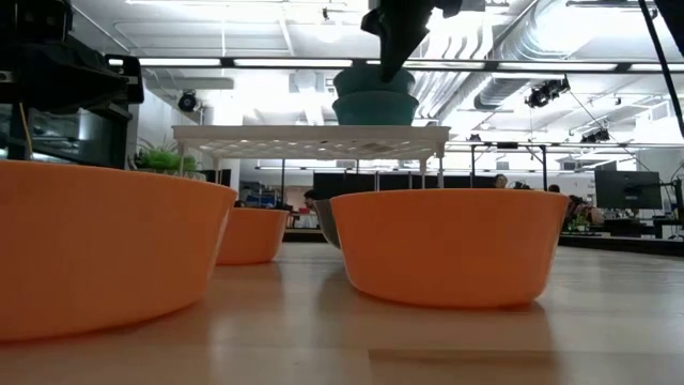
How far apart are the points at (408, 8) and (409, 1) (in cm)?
0.7
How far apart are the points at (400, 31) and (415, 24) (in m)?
0.03
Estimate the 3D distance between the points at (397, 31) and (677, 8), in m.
0.31
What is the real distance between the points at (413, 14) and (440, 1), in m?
0.06
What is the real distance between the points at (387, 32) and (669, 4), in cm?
32.0
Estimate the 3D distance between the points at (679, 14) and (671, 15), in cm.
0.9
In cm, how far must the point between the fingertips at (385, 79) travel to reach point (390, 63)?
2.1
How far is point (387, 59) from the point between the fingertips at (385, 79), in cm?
2.6
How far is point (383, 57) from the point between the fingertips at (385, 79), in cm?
2.9
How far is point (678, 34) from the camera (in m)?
0.40
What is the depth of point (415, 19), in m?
0.41
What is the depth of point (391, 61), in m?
0.45
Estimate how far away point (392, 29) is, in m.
0.42
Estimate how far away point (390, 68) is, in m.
0.45
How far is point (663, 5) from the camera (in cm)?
40.5
